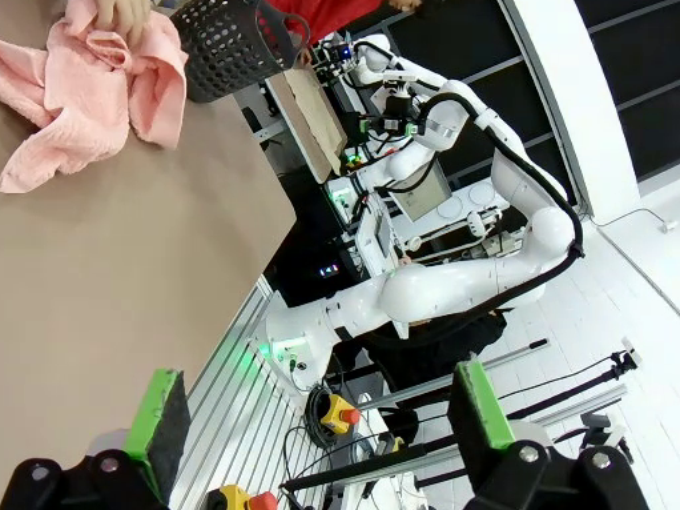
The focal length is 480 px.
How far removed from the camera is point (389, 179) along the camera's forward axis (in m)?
2.109

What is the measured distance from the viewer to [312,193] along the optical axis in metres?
2.062

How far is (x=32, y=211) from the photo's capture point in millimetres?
430

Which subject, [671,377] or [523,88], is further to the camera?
[523,88]

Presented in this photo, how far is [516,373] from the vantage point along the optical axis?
3470 mm

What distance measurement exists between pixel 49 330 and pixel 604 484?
1.522 ft

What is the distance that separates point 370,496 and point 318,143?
149.9 cm

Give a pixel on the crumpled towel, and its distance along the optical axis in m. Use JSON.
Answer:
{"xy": [77, 91], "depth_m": 0.512}

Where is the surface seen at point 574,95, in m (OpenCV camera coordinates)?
(2.221, -1.487, 4.019)

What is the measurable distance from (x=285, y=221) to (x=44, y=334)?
0.748m

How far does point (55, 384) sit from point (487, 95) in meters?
4.757

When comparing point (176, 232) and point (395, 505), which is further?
point (395, 505)

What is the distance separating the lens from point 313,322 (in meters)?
1.068

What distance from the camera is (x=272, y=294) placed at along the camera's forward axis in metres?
1.235

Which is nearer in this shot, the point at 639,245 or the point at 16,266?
the point at 16,266

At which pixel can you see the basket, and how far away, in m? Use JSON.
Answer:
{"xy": [224, 39], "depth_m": 0.779}

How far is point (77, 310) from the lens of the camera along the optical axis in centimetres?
44.8

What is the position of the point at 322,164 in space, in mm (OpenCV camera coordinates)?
(-75, -397, 2096)

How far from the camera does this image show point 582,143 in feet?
13.784
